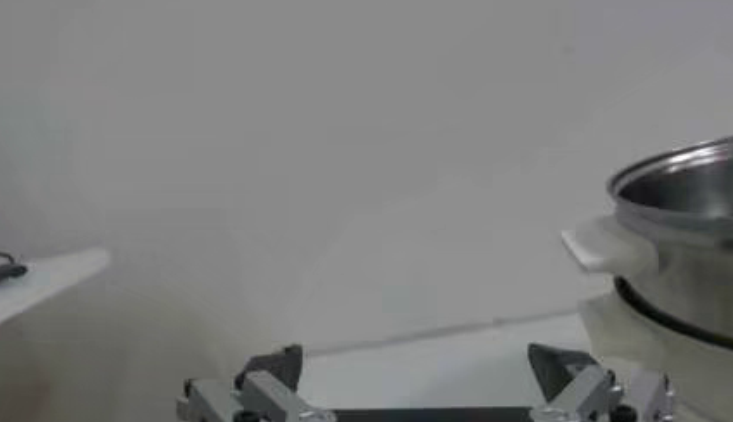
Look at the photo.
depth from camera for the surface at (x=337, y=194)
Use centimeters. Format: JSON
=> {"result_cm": 72.0}
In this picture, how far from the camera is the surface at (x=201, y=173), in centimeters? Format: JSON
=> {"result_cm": 73.3}
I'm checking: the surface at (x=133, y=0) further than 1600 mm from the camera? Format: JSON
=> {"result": false}
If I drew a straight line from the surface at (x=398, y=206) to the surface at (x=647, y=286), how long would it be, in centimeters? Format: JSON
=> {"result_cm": 39.2}
